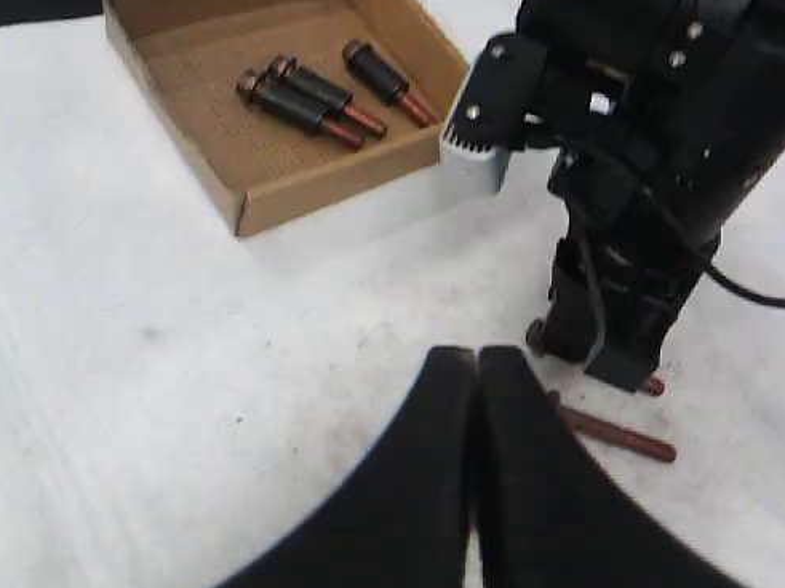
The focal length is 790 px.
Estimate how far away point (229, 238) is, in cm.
38.8
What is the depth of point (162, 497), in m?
0.311
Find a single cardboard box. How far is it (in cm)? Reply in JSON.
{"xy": [331, 194], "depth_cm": 40.6}
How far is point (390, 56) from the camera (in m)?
0.495
